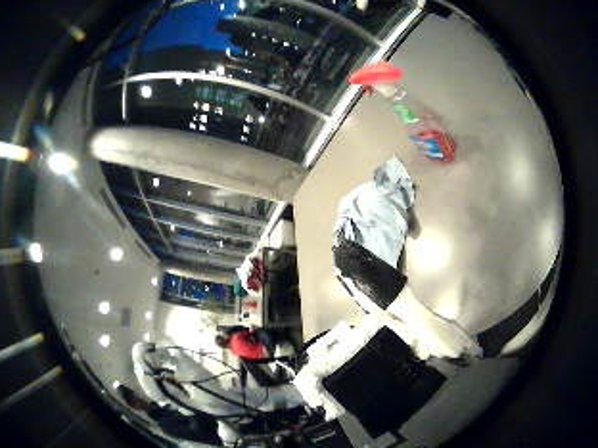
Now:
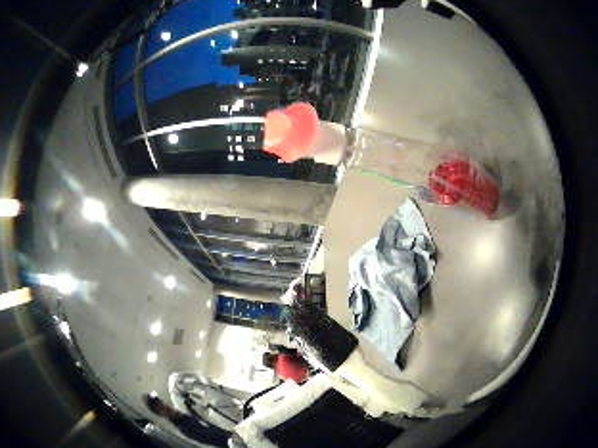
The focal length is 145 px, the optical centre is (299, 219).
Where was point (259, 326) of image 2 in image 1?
[206, 307]
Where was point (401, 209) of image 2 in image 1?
[388, 161]
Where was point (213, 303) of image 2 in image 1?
[159, 281]
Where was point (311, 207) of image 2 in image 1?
[278, 180]
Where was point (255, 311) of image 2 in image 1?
[201, 291]
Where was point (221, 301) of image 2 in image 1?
[166, 280]
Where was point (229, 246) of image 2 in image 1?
[179, 217]
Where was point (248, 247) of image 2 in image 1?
[199, 221]
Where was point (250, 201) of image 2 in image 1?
[217, 165]
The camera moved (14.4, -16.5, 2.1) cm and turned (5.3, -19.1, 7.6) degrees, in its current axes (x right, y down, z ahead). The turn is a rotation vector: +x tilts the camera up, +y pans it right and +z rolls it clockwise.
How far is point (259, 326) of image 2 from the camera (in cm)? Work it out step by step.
Same point in image 1: (206, 307)
Lens distortion: too large to triangulate
Depth ≈ 531.6 cm
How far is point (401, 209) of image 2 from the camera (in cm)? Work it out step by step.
Same point in image 1: (388, 161)
Lens distortion: too large to triangulate
Depth ≈ 28.1 cm
